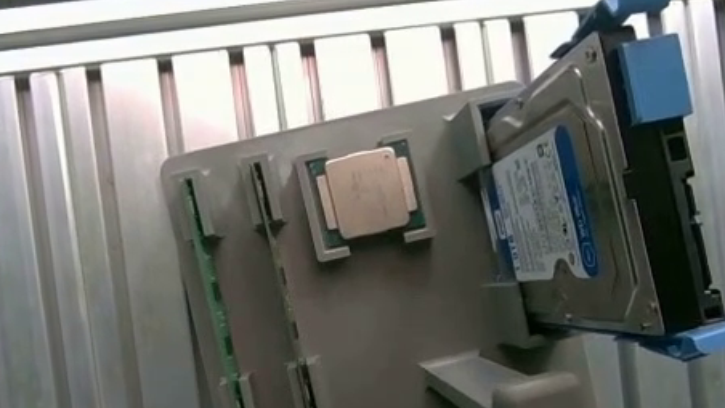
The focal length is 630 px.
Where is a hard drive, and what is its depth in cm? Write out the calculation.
Location: (587, 195)
Endpoints: (570, 51), (617, 333)
Size in the image = √((617 - 570)² + (333 - 51)²) = 286 px
Real size ≈ 10.2 cm
Distance = focal length · real size / size in the image = 630 · 10.2 / 286 = 22.5 cm
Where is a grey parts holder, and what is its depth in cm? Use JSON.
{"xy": [352, 323], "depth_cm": 34.8}
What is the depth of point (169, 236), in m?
0.348
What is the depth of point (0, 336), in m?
0.343
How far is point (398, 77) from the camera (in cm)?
35.4
